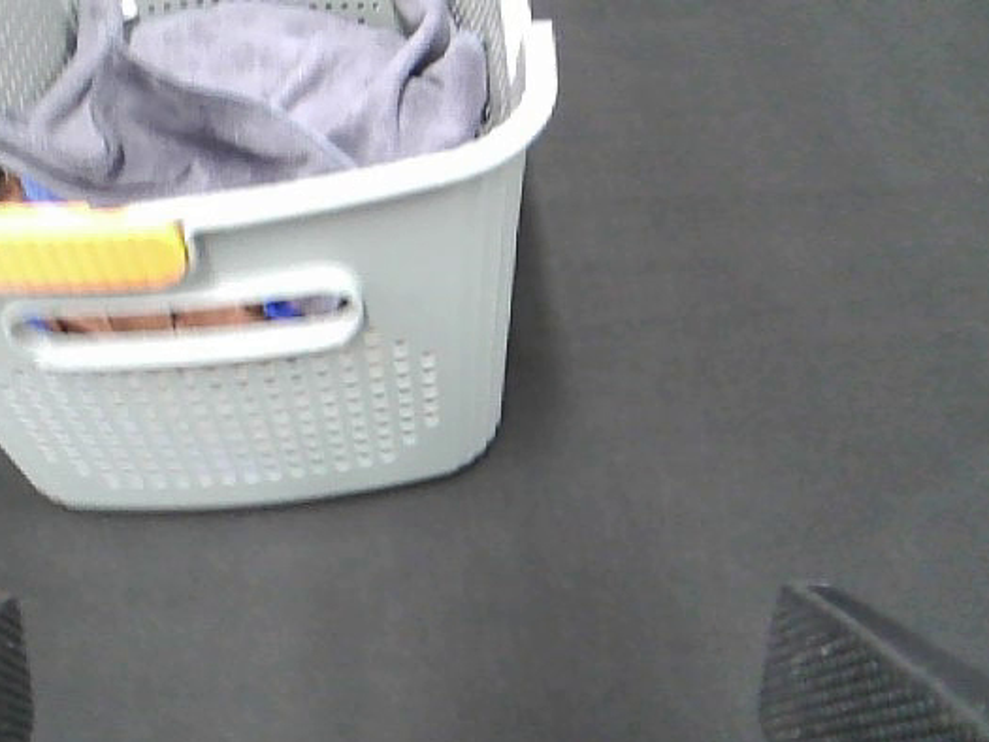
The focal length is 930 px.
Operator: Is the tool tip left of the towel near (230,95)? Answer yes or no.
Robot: no
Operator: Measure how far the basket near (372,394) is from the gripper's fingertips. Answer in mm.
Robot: It measures 250mm.
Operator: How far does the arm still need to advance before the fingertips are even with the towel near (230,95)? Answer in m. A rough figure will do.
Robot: Roughly 0.35m ahead of the tips.
